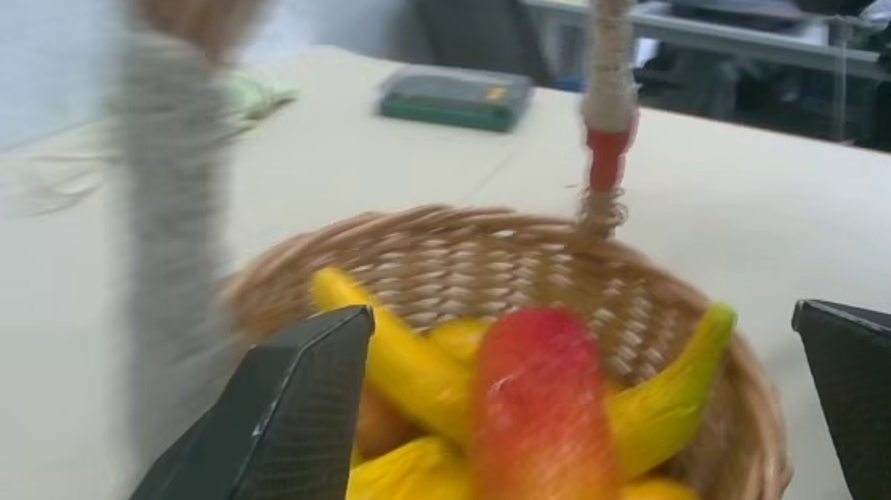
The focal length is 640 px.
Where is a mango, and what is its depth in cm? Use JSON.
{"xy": [542, 468], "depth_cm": 17.3}
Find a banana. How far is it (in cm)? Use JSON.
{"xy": [395, 364], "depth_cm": 23.0}
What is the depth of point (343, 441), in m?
0.09
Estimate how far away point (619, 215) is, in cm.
26.4
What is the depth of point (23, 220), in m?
0.43
